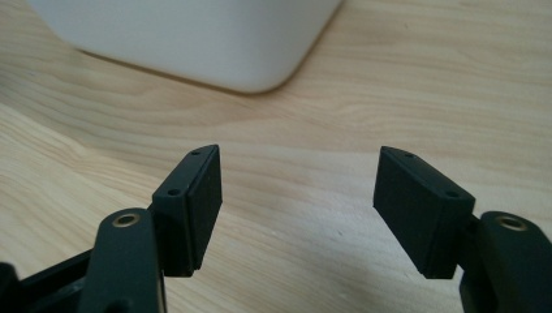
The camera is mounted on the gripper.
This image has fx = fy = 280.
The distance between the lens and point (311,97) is 193 millimeters.
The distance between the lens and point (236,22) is 148 millimeters.
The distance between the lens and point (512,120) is 159 millimeters.
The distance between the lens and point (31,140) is 212 millimeters.
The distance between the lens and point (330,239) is 137 millimeters.
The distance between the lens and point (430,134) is 161 millimeters.
